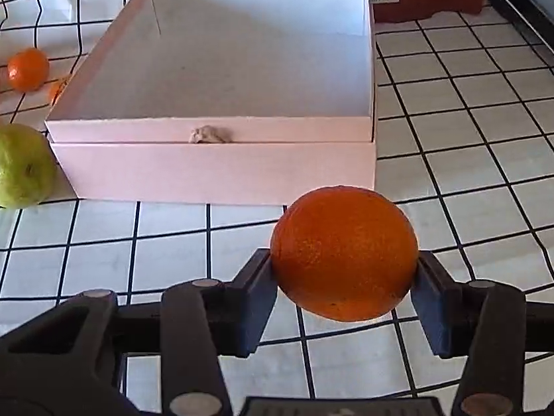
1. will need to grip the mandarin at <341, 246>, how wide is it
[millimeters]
37
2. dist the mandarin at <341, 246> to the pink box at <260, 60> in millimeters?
311
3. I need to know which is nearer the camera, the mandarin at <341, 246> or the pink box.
mandarin
